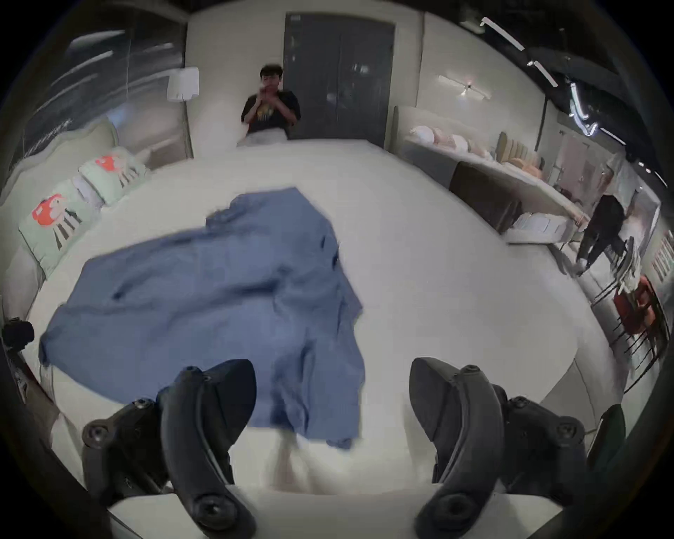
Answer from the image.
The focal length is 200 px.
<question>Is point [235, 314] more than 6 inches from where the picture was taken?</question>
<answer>yes</answer>
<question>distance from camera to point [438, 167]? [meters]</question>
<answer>I'd say 1.667 meters.</answer>
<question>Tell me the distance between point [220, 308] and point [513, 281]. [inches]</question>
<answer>17.6 inches or so.</answer>
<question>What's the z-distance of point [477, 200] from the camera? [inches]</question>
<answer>Looks like 48.5 inches.</answer>
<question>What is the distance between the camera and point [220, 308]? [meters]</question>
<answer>0.222 meters, roughly.</answer>
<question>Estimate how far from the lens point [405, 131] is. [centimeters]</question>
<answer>223.3 centimeters from the camera.</answer>
